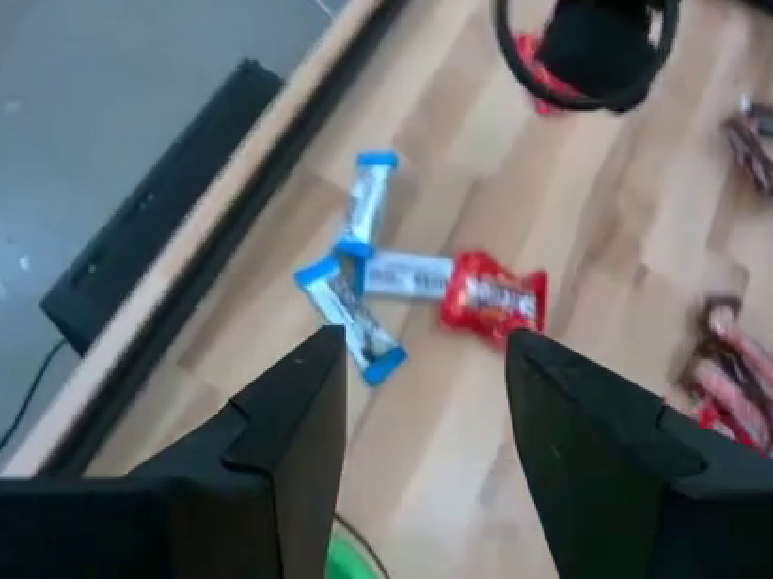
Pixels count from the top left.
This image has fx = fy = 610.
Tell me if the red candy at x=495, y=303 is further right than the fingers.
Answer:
yep
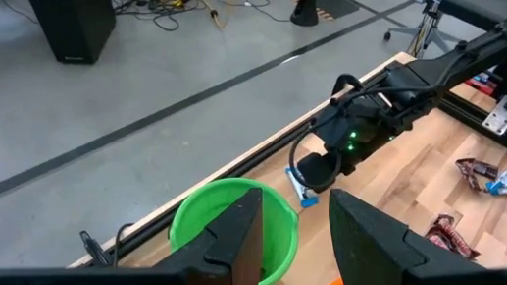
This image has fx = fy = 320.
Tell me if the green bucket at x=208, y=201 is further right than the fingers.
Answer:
nope
